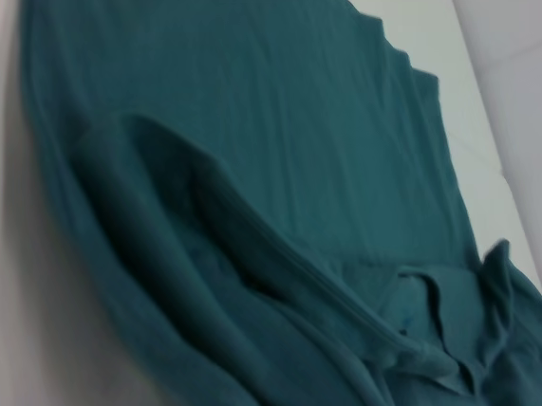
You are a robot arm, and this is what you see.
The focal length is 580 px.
Depth of the shirt at <258, 142> from the viewer? In m, please. No need to be exact.

0.34 m

How far is the spot at <227, 125> from me, looking through this camera? In m, please. No need to be exact.

0.32 m

Along the viewing direction, how far away is the spot at <428, 17>? In m, please. No need to be exact.

0.81 m

